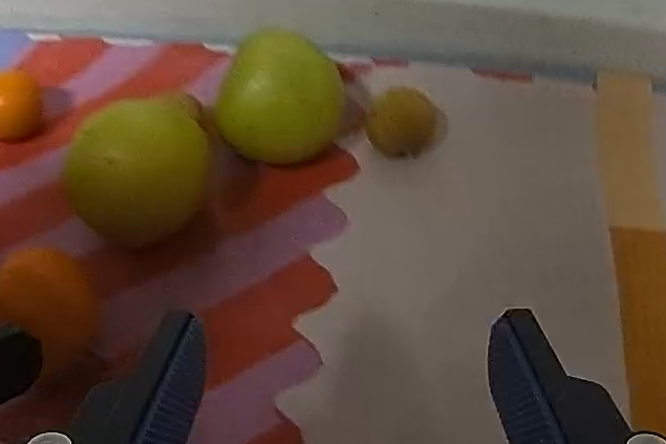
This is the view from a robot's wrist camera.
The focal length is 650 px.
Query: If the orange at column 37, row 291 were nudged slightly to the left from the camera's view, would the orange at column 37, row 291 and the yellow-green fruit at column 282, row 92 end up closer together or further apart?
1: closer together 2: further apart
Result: 2
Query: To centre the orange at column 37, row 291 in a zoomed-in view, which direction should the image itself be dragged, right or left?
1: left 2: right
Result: 2
